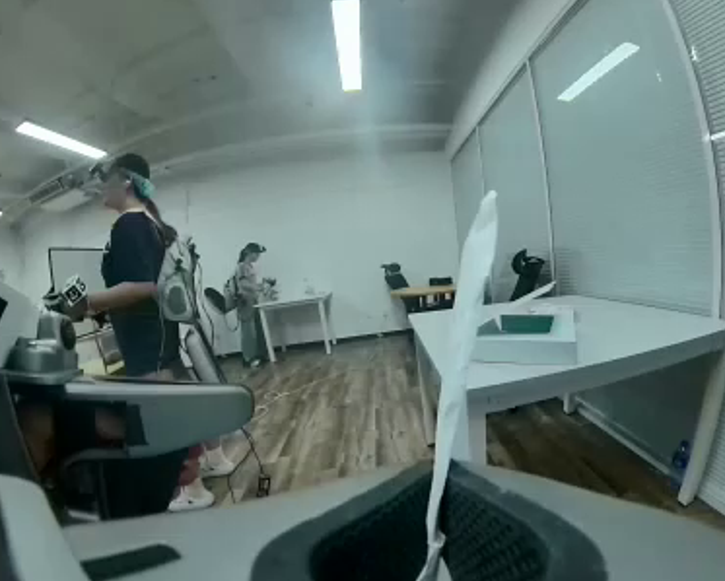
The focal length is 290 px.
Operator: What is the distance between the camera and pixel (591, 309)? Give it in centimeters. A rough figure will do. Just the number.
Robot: 99
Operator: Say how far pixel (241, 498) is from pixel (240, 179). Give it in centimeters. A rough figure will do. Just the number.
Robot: 390
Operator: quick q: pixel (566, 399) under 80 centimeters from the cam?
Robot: No.
